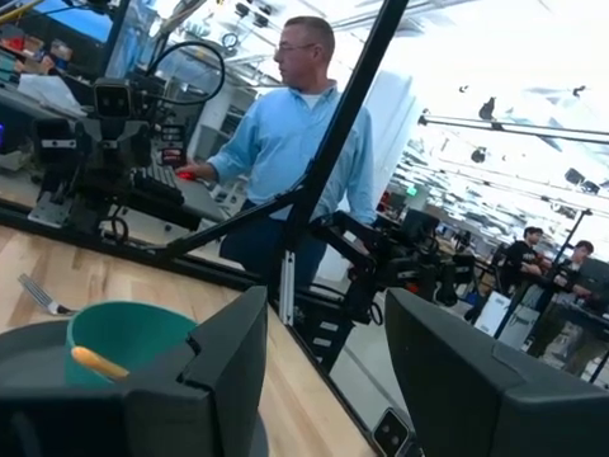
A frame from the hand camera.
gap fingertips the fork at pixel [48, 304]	14.1 inches.
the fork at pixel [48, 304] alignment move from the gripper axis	Left: 9.2 inches; down: 5.3 inches.
